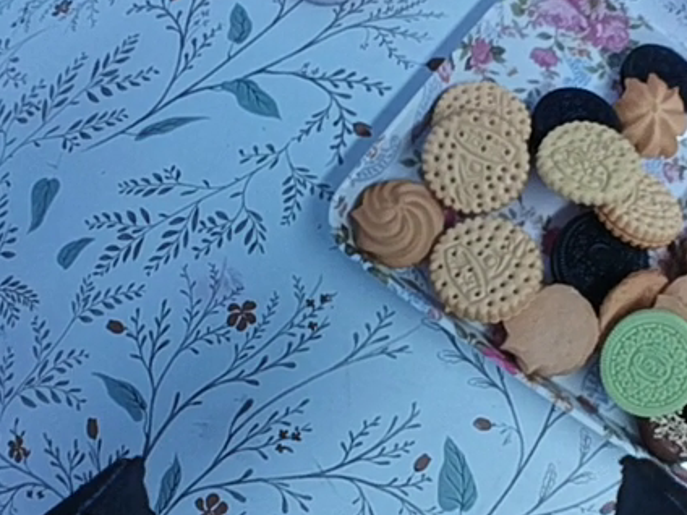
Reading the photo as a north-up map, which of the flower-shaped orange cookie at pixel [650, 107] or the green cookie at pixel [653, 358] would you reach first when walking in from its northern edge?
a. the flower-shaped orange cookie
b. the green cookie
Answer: a.
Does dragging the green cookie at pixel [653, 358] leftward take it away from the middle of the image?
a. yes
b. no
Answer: b.
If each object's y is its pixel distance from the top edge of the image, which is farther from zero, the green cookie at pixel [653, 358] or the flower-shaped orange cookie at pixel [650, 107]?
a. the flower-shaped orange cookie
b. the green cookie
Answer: b.
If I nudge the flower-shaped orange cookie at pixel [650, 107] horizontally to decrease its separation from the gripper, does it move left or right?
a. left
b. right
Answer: a.
